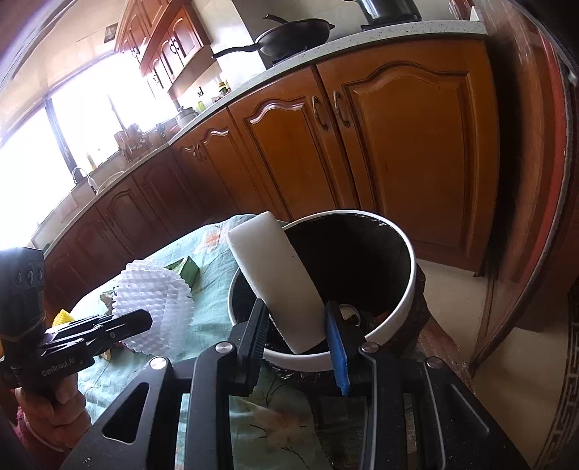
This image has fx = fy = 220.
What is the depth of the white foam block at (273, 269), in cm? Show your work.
Physical span ≈ 8.3 cm
Edge pixels: (245, 221), (316, 344)
Apparent span = √((316 − 245)² + (344 − 221)²) = 142 px
Distance = focal length × physical span / apparent span = 220 × 8.3 / 142 = 12.9 cm
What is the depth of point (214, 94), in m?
1.367
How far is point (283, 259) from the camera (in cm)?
12.3
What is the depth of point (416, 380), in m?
0.064
